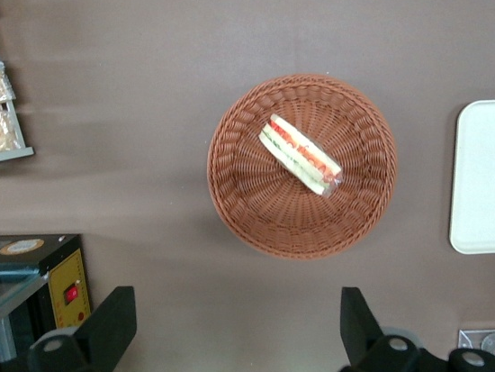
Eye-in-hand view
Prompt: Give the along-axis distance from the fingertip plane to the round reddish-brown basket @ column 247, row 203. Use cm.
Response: 43.1 cm

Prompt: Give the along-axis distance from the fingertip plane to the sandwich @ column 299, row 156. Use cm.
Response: 34.3 cm

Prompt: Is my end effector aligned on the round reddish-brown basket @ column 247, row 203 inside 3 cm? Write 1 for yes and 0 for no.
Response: 0

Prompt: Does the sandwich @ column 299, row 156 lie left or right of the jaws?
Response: right

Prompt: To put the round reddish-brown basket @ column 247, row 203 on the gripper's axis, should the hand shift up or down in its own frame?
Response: down

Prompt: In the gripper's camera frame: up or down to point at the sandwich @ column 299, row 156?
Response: up

